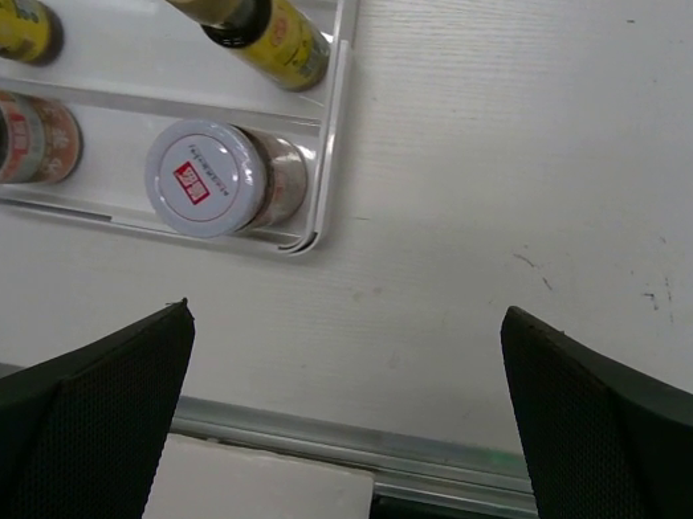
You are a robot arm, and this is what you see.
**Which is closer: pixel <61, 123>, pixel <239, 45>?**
Pixel <239, 45>.

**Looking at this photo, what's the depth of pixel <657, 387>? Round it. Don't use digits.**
Nine centimetres.

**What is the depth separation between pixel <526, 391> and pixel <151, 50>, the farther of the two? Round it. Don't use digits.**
Twenty-four centimetres.

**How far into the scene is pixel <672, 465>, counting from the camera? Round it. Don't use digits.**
Six centimetres.

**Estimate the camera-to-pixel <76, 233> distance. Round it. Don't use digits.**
Forty centimetres.

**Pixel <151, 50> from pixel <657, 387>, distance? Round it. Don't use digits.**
Thirty-seven centimetres.

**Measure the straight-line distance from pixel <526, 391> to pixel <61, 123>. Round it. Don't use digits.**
Thirty-six centimetres.

